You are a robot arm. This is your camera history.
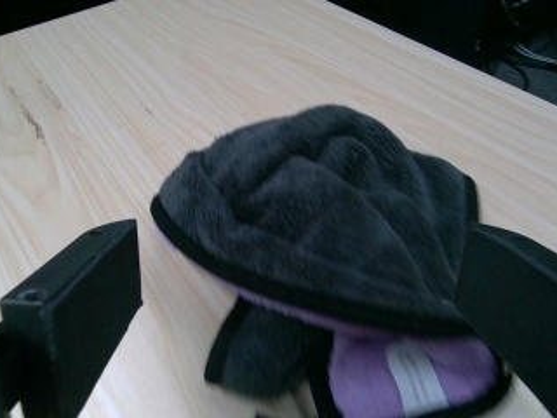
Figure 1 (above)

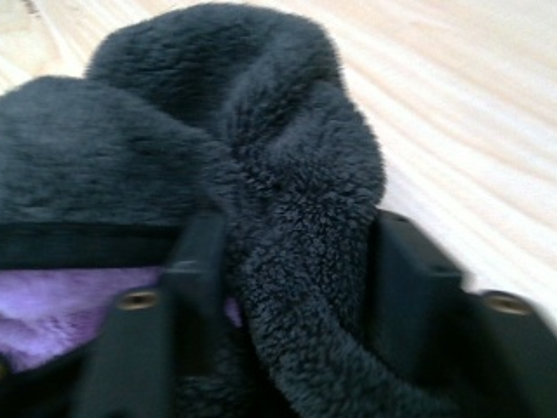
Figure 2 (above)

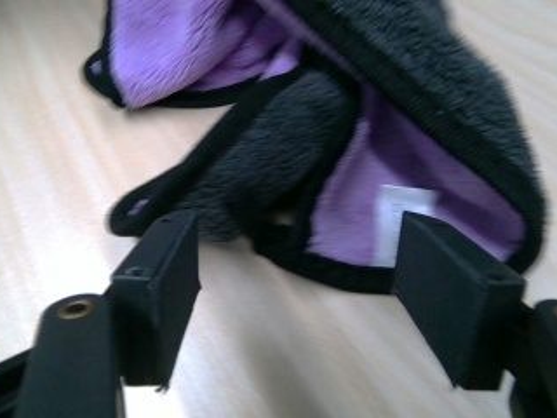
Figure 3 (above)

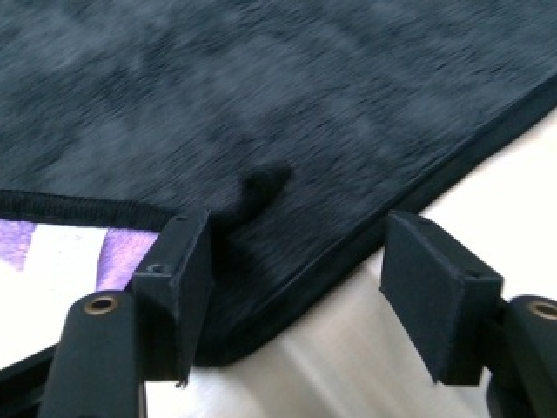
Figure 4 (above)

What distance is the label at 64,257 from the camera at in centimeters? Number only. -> 12.5
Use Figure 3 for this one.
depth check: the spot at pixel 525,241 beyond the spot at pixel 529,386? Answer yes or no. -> yes
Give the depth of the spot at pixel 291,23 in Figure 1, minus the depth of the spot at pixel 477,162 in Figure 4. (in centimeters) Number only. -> 27.6
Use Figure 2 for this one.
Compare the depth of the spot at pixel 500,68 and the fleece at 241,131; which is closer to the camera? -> fleece at 241,131
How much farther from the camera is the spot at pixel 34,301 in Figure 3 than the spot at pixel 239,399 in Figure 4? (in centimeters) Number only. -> 3.7
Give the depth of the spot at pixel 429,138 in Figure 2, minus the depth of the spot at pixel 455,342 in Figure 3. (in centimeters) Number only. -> 10.0
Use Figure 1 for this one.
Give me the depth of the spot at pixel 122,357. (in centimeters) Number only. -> 18.2
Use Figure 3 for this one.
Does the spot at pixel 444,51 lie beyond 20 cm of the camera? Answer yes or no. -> no
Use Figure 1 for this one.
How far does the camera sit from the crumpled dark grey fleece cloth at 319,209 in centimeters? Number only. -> 16.2
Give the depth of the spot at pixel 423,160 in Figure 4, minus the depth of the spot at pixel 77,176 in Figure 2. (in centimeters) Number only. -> 4.5
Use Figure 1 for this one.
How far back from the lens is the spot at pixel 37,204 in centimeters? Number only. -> 24.5
